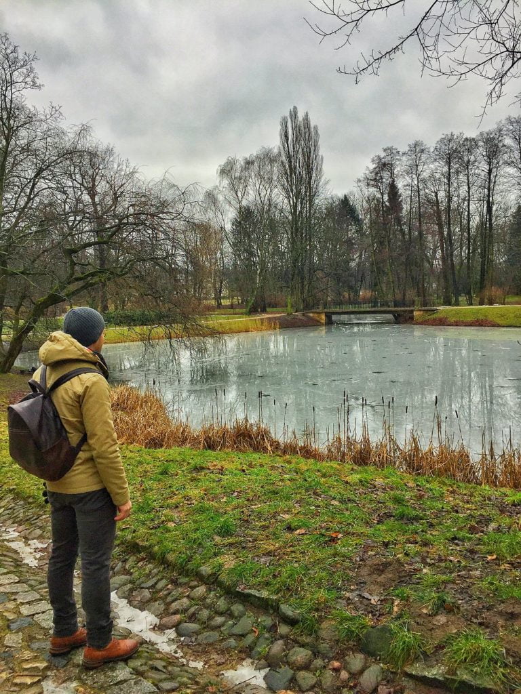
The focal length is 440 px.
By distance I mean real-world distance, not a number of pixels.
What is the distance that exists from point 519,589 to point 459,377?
9.52 meters

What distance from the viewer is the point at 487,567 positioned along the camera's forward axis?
2.50 metres

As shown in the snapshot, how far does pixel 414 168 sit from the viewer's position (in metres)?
32.6

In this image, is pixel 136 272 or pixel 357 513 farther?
pixel 136 272

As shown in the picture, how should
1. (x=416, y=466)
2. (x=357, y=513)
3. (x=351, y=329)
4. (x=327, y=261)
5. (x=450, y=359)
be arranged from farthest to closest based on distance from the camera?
(x=327, y=261) → (x=351, y=329) → (x=450, y=359) → (x=416, y=466) → (x=357, y=513)

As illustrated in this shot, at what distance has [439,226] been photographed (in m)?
32.7

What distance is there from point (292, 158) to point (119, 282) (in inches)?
1073

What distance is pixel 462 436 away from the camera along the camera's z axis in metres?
6.54

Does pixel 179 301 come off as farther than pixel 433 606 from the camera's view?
Yes

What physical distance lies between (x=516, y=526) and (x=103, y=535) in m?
2.80

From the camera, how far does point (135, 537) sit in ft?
10.1

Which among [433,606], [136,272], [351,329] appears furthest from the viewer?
[351,329]

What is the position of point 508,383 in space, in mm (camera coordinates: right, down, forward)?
(5647, 842, 9953)

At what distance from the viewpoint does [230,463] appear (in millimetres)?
5012

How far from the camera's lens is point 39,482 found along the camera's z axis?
165 inches

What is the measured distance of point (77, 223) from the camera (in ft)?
32.2

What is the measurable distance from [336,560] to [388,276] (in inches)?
1374

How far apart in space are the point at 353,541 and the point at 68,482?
187 cm

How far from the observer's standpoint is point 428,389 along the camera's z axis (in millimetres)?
9820

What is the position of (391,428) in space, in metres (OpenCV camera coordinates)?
(2.05, 1.28, 6.82)

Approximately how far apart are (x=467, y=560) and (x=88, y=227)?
10.1 metres

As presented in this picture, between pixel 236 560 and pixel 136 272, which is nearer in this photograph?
pixel 236 560

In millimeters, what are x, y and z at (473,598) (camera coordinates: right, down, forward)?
(1083, 1280, 2219)
